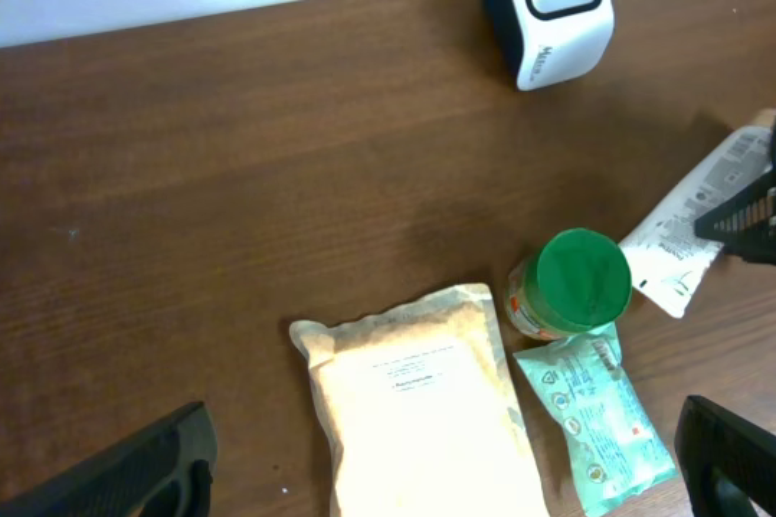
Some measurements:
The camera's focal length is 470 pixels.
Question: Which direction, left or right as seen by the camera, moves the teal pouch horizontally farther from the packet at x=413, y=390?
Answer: right

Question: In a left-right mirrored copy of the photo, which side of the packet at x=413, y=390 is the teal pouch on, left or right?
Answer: left

